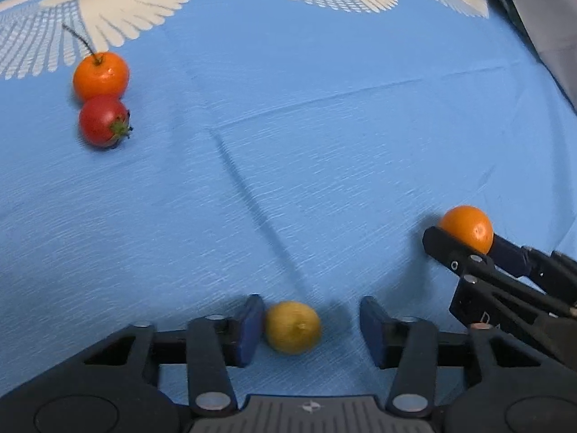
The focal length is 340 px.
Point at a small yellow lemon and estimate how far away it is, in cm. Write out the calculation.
Location: (293, 327)
Endpoints: (291, 300), (294, 354)
Size in pixels = sqrt((294 - 291)**2 + (354 - 300)**2) = 54 px
Real size ~ 2.3 cm
Distance from the camera = focal length * real size / size in pixels = 340 * 2.3 / 54 = 14.5 cm
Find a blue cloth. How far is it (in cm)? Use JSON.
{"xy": [323, 147], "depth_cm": 21.6}
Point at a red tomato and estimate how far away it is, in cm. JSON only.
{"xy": [103, 122], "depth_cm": 15.2}
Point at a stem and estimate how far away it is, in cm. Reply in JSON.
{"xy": [98, 60], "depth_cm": 15.6}
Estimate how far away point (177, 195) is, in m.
0.171
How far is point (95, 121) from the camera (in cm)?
15.1
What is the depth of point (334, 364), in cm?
15.9
